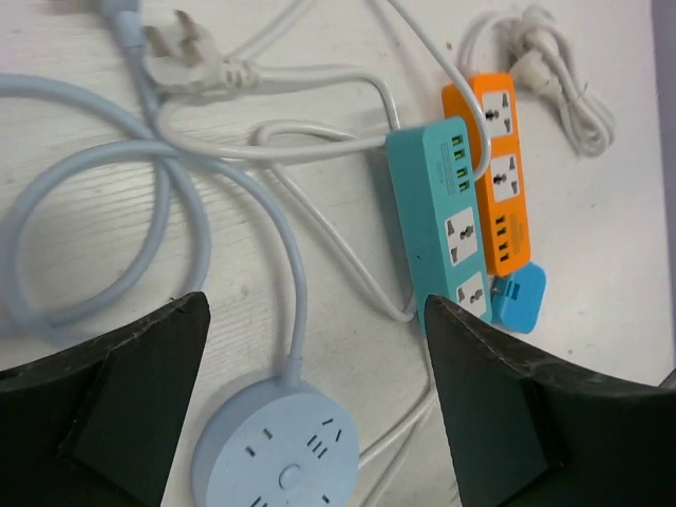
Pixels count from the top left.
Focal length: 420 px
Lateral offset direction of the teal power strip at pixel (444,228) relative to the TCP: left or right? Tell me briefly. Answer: right
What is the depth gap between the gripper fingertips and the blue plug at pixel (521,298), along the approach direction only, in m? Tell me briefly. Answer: Estimated 0.128m.
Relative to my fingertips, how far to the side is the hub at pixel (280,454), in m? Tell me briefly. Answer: Maybe 0.023m left.
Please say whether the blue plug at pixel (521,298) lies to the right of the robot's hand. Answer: yes
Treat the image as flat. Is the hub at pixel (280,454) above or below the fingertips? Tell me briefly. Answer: In the image, the hub at pixel (280,454) is below the fingertips.
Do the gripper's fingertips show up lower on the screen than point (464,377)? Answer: No.
